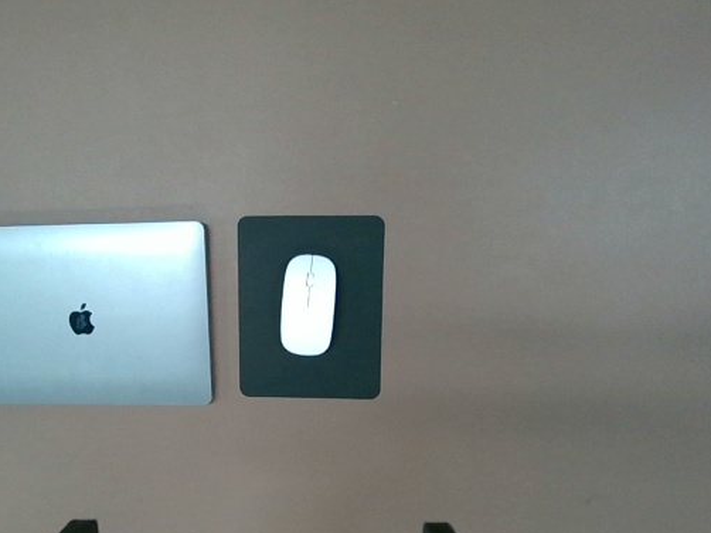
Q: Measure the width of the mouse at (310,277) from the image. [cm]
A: Maybe 6.0 centimetres.
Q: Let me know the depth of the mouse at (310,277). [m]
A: Close to 0.606 metres.
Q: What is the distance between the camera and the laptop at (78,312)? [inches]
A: Depth: 25.3 inches.
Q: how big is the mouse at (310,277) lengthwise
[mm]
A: Best guess, 114 millimetres.
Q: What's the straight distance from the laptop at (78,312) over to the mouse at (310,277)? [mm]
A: They're about 276 millimetres apart.
